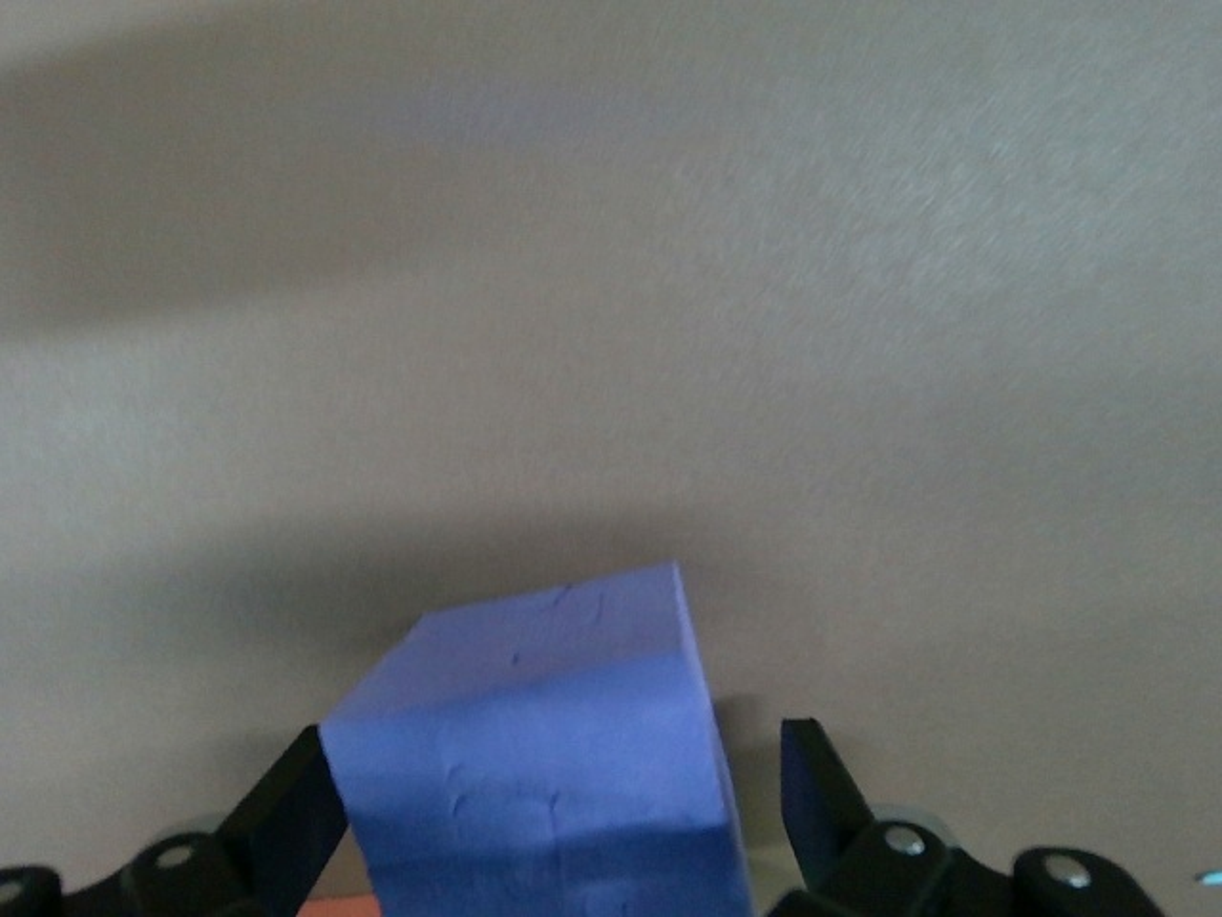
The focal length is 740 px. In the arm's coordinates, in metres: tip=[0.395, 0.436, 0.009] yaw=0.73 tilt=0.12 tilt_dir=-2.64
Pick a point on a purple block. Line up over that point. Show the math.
Purple block: pixel (539, 755)
Where the gripper would land: (567, 730)
Gap right in the image ≈ 0.005 m (measured parallel to the ground, though from here the point appears left of the landing spot)
Gap up in the image ≈ 0.019 m (measured parallel to the ground, though from here the point appears below the landing spot)
Image right, in the arm's axes = (cos(yaw), sin(yaw)) = (cos(0.73), sin(0.73)) = (0.745, 0.667)
Image up, in the arm's axes = (-sin(yaw), cos(yaw)) = (-0.667, 0.745)
Move = gap right × image right + gap up × image up = 0.005 × (0.745, 0.667) + 0.019 × (-0.667, 0.745) = (-0.009, 0.017) m
New position = tip + move = (0.395, 0.436) + (-0.009, 0.017) = (0.386, 0.453) m
Length of the move = √((-0.009)² + 0.017²) = 0.019 m
Lined up to begin with (within 0.02 m)? 0.019 < 0.02, so yes
